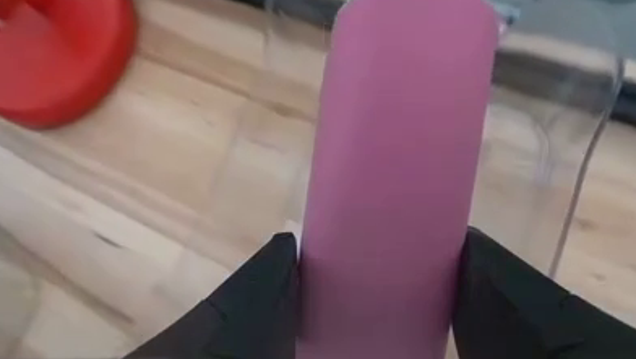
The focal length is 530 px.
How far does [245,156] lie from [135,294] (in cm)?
12.2

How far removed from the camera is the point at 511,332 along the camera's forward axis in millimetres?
71

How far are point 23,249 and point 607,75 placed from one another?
0.423 m

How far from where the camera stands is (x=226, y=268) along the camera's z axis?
13.88 inches

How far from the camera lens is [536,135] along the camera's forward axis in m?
0.318

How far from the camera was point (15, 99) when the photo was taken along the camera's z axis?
1.313ft

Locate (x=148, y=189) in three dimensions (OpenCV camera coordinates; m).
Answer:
(-0.123, 0.007, 0.383)

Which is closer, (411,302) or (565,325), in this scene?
(565,325)

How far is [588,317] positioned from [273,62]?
1.095 feet

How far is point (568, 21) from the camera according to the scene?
32.4cm

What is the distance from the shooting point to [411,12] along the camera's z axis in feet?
0.314

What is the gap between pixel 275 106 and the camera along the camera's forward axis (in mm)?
371

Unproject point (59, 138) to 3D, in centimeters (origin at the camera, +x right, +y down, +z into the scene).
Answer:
(-20.5, -3.2, 41.5)

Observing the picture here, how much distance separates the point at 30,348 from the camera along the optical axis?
14.92 inches

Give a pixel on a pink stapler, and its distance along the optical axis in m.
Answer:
[385,177], 0.096 m

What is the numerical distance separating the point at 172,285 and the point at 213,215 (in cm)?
5.4

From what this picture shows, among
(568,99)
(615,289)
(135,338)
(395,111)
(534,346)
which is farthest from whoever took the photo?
(135,338)

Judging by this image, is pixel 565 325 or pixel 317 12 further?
pixel 317 12
